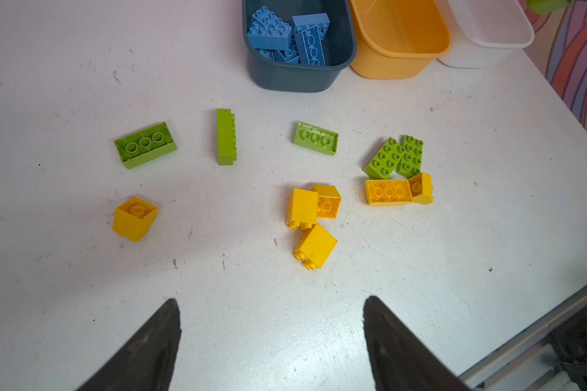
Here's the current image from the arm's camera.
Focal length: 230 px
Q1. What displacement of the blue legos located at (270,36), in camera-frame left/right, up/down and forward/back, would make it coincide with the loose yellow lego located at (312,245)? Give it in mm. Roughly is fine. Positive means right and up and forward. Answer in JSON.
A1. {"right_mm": 48, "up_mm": -274, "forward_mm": -77}

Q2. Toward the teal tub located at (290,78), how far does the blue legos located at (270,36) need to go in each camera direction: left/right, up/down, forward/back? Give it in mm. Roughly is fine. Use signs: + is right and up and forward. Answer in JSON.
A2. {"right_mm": 28, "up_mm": -65, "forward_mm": -13}

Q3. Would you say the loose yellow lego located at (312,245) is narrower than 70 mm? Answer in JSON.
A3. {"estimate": true}

